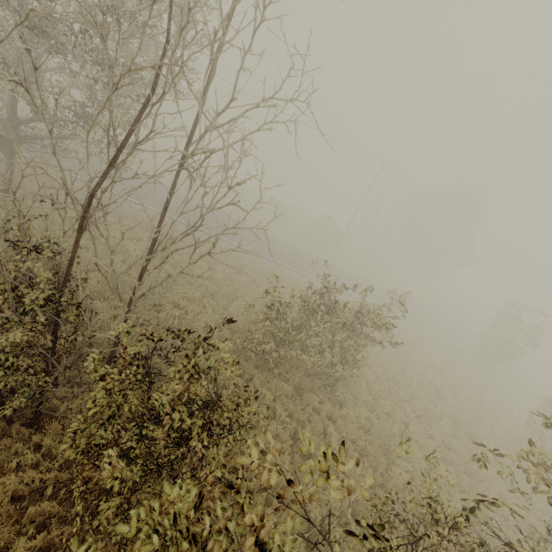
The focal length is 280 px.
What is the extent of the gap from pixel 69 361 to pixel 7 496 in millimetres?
2505

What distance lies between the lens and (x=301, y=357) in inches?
380

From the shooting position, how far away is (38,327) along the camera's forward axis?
170 inches

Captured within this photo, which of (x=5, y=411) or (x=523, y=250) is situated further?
(x=523, y=250)

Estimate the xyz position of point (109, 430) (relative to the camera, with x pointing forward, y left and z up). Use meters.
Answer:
(4.16, 2.50, -2.34)

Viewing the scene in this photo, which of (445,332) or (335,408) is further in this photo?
(445,332)

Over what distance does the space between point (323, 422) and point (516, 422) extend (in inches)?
614

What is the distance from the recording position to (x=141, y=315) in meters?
5.41

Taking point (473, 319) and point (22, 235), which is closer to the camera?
point (22, 235)

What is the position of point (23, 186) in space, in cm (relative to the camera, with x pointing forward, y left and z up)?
(1344, 1228, 435)

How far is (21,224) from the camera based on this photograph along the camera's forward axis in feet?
13.4

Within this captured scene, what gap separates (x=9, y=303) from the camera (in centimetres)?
432

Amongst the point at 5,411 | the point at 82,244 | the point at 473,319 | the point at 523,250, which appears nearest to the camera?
the point at 5,411

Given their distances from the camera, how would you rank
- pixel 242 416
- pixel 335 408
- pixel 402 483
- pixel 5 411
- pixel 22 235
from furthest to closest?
1. pixel 335 408
2. pixel 402 483
3. pixel 5 411
4. pixel 22 235
5. pixel 242 416

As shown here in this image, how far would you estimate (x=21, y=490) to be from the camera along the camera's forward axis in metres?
4.91

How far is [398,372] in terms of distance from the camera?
1534 centimetres

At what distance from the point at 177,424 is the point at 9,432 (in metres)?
4.85

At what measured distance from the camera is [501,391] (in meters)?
20.5

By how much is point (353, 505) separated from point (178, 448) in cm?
625

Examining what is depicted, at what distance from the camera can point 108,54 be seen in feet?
11.2
